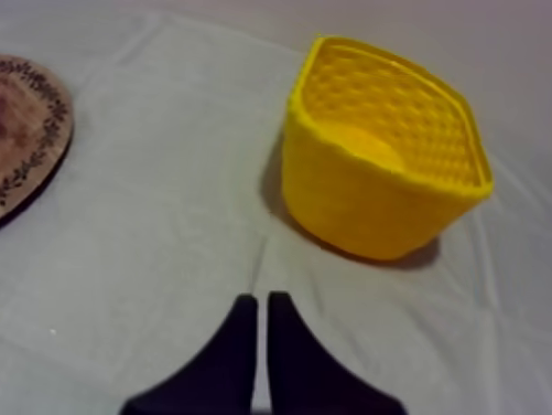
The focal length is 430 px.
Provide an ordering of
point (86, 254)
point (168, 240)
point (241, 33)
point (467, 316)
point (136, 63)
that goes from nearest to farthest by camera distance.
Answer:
point (86, 254), point (168, 240), point (467, 316), point (136, 63), point (241, 33)

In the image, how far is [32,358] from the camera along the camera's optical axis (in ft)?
0.736

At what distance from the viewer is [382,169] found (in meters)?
0.277

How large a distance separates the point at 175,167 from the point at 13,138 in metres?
0.160

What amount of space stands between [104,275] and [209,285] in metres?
0.077

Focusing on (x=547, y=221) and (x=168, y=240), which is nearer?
(x=168, y=240)

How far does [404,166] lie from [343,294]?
0.202 m

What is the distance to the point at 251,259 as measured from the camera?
329mm

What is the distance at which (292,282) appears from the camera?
32.5 cm

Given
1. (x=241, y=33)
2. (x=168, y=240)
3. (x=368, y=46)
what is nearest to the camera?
(x=168, y=240)

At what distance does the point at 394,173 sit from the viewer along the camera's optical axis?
27.8cm

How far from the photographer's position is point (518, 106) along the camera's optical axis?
2.000ft

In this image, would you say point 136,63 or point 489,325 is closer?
point 489,325

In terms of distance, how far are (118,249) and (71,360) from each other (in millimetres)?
93

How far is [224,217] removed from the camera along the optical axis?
35.1 centimetres

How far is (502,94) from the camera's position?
1.980 ft

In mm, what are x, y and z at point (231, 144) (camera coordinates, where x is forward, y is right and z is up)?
(417, -43, 62)

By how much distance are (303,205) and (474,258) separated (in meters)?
0.202

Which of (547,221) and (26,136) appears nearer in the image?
(26,136)

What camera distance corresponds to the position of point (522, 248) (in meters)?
0.444

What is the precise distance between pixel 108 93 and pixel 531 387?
0.510 m

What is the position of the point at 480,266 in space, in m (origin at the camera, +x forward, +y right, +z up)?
(0.401, 0.209, -0.060)

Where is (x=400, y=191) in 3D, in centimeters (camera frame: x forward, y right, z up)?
(28.7, 8.6, 1.1)
